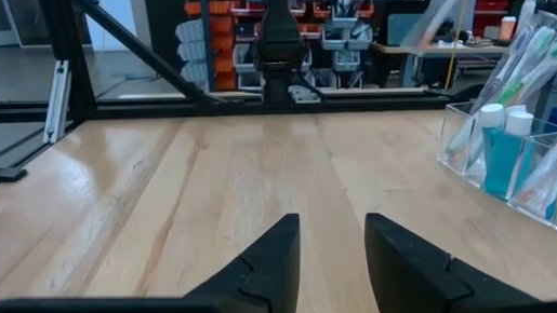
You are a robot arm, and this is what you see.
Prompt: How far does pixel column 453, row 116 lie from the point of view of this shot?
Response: 43.3 centimeters

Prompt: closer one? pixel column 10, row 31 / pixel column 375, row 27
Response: pixel column 375, row 27

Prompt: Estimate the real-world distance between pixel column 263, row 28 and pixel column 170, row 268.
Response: 46.0 centimeters

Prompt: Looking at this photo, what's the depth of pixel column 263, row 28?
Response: 62.1 centimeters

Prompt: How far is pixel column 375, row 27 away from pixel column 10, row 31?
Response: 431.1 centimeters

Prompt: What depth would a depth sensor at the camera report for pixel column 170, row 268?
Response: 29.5 centimeters

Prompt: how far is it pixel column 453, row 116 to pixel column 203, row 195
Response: 32.4 centimeters

